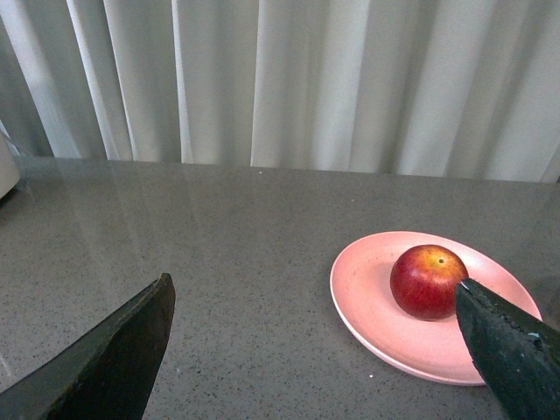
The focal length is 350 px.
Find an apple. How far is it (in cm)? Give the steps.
Pixel: (426, 273)
Opposite edges: (413, 315), (440, 246)
Size in pixels = sqrt((440 - 413)^2 + (315 - 246)^2) = 74 px
True size: about 8.0 cm
Distance = focal length * true size / size in pixels = 350 * 8.0 / 74 = 37.8 cm
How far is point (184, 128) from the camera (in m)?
0.705
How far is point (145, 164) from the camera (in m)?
0.766
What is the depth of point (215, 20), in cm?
59.4
